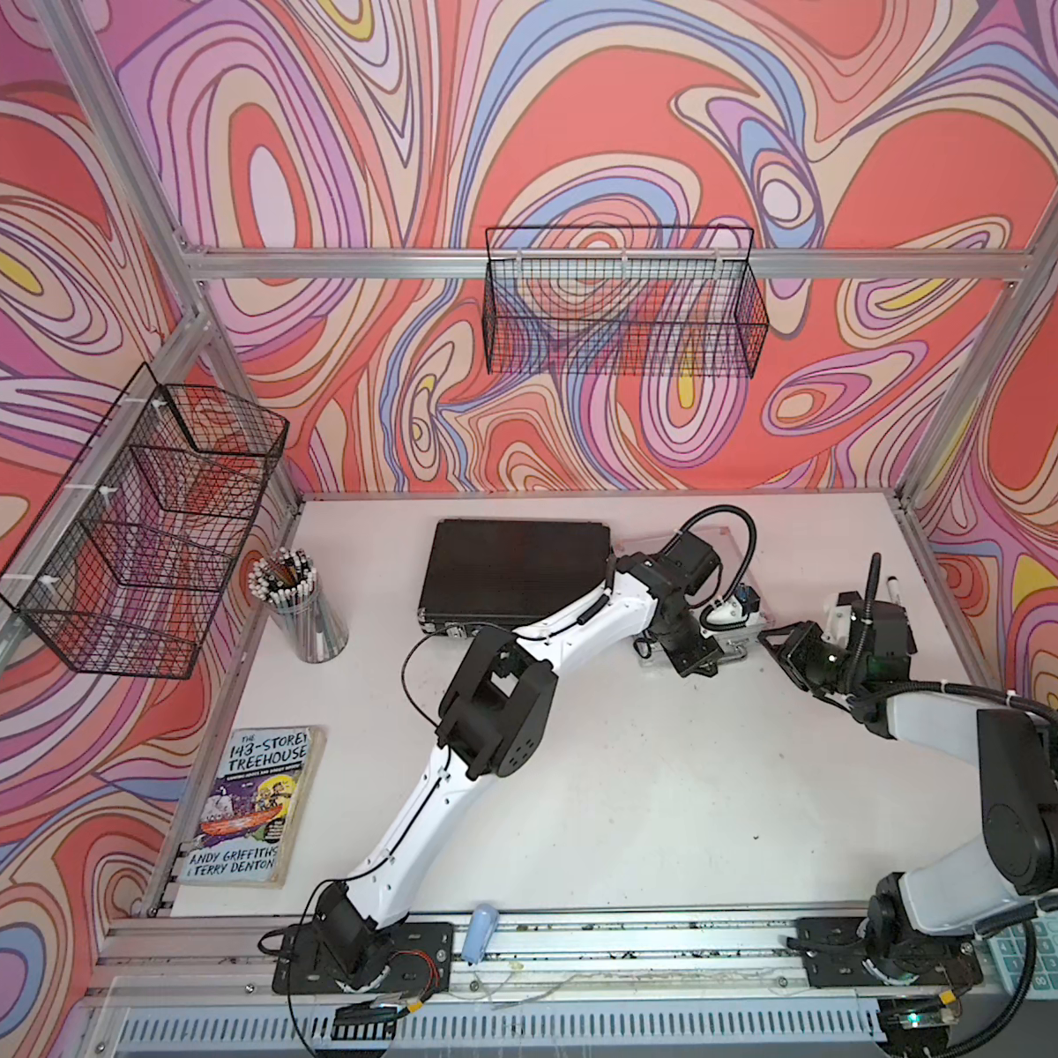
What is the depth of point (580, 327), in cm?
100.8
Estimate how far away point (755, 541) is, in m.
0.851
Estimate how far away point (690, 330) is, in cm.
102.7
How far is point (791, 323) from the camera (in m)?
1.008
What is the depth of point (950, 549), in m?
1.148
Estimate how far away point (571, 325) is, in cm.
102.4
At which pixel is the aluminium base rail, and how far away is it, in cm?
(835, 972), 73.5 cm
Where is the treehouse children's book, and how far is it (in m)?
(261, 797), 0.839 m
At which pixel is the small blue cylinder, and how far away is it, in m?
(482, 920), 0.741 m
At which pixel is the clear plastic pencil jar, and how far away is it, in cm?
(284, 577), 91.1 cm
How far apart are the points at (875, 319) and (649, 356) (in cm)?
35.2
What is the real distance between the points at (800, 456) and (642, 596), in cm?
64.5
